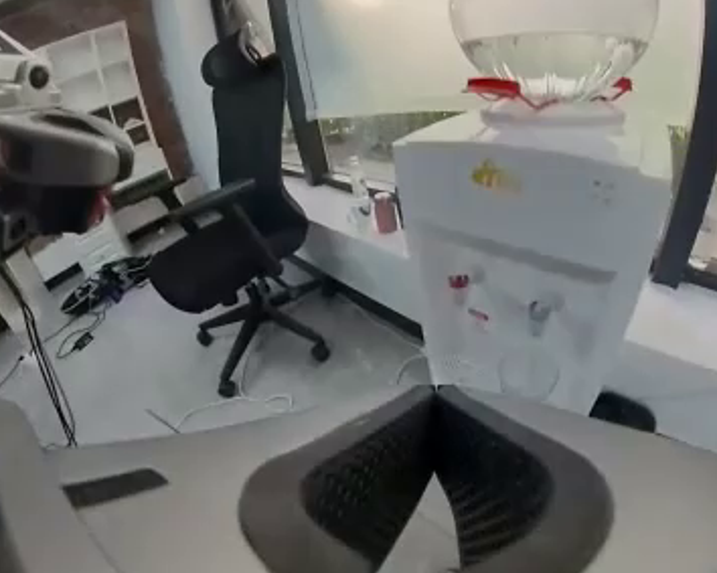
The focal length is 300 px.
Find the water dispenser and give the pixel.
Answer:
(535, 248)

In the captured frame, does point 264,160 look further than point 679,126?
Yes

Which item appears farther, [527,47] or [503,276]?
[503,276]

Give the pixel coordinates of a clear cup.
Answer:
[525,373]

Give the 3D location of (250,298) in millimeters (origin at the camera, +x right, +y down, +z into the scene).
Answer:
(-457, 57, 1329)

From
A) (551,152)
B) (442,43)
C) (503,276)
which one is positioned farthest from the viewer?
(442,43)

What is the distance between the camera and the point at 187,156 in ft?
9.464

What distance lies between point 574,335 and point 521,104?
0.917ft

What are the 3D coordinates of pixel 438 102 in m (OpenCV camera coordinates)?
(0.254, -0.641, 0.914)

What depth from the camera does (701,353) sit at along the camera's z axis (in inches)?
15.60

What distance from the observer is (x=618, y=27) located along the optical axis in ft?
0.466

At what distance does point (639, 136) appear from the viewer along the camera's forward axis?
0.638 ft

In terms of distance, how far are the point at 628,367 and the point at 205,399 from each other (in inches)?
55.58

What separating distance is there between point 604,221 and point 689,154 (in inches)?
22.13

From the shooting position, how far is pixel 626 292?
0.721 feet

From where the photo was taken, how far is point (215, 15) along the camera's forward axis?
1.707 metres

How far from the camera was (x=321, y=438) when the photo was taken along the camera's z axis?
7.8 cm

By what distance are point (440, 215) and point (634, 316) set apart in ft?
1.953

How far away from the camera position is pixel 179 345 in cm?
150.3
